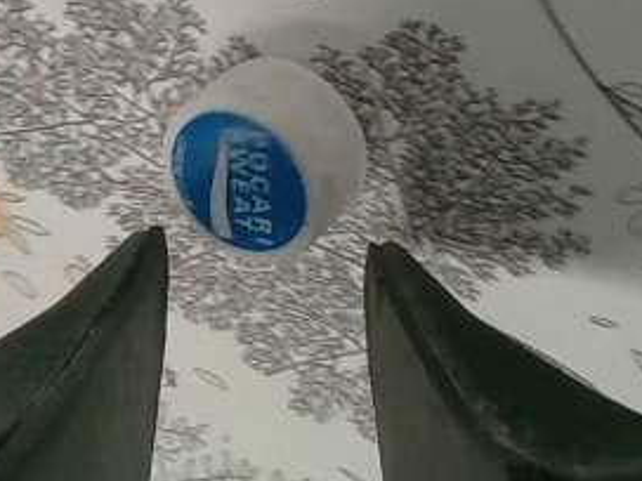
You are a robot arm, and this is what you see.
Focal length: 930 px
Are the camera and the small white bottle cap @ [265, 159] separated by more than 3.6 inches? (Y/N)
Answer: Y.
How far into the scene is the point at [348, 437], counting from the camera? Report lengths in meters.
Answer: Maybe 0.192 meters.
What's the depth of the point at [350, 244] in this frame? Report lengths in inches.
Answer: I'd estimate 6.4 inches.
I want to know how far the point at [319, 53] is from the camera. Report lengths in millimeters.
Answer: About 143 millimeters.
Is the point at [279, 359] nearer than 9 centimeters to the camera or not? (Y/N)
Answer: N.
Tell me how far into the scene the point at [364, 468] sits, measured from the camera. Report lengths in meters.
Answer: Approximately 0.195 meters.
